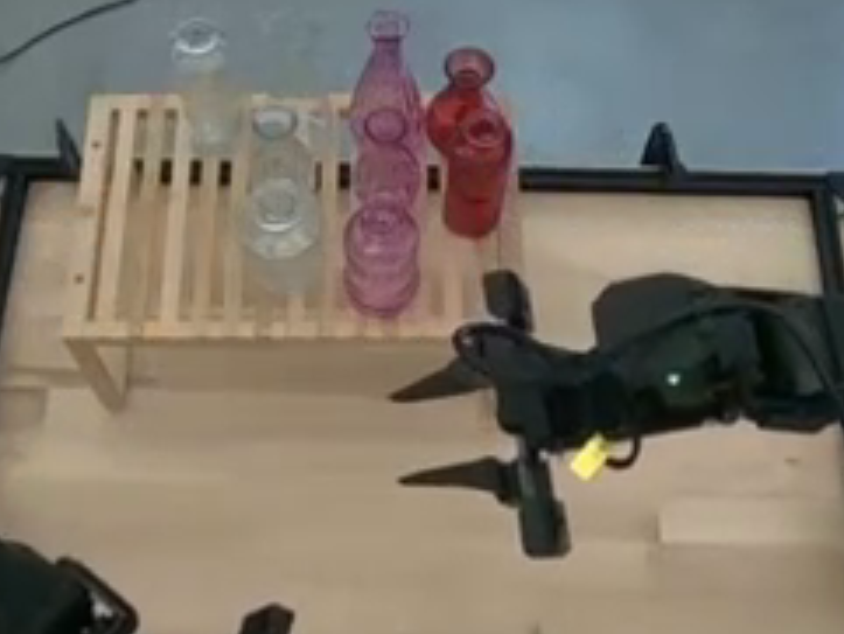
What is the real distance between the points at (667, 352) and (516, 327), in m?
0.149
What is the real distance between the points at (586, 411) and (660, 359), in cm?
9.0
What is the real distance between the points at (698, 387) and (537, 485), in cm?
12.3
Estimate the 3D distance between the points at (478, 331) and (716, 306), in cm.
17.0
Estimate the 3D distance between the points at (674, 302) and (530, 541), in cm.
16.7
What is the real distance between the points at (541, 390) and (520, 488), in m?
0.088
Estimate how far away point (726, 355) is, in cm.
62.9
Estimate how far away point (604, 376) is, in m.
0.671
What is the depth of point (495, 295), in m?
0.703
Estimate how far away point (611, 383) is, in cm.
66.8
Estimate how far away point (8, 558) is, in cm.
72.1
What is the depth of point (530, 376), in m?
0.627
